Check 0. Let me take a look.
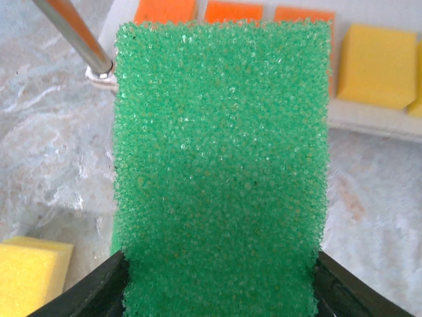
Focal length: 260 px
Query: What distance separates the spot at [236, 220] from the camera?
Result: Approximately 7.5 cm.
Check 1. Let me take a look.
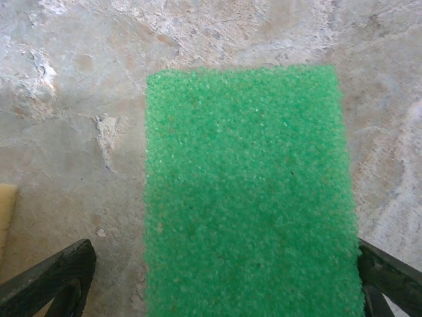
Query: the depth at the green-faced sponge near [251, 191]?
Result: Approximately 9.0 cm.
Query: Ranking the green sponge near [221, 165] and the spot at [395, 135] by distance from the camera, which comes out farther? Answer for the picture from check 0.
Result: The spot at [395, 135].
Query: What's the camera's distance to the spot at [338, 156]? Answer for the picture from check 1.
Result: Approximately 9.9 cm.
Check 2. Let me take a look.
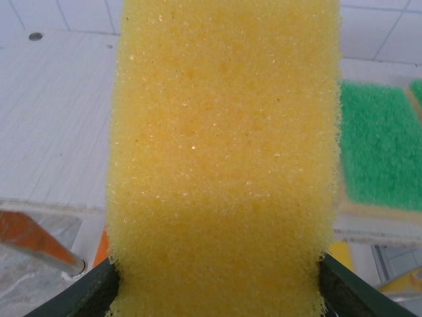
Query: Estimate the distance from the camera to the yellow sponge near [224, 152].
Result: Approximately 7.7 cm.
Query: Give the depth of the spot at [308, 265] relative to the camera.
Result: Approximately 7.6 cm.
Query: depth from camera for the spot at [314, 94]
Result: Approximately 7.7 cm.
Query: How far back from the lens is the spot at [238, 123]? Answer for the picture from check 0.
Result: Approximately 7.6 cm.
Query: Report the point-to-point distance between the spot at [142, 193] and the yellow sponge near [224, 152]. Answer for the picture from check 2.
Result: Approximately 2.7 cm.
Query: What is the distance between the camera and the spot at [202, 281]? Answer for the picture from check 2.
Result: Approximately 7.5 cm.
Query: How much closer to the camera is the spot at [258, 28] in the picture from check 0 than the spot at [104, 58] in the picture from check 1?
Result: 3.8 cm.
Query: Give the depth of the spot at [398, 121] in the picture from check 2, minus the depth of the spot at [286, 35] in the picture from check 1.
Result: 7.6 cm.
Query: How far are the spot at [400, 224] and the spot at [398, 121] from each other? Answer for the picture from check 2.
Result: Approximately 7.8 cm.
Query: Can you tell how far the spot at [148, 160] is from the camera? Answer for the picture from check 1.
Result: Approximately 10.5 cm.
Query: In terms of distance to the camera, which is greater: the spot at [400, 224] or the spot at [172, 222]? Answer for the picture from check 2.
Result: The spot at [400, 224].
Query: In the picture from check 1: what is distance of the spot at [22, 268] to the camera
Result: Approximately 9.9 cm.
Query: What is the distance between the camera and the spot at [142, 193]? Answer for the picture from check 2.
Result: Approximately 7.7 cm.
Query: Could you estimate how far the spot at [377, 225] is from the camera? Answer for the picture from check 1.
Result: Approximately 9.9 cm.
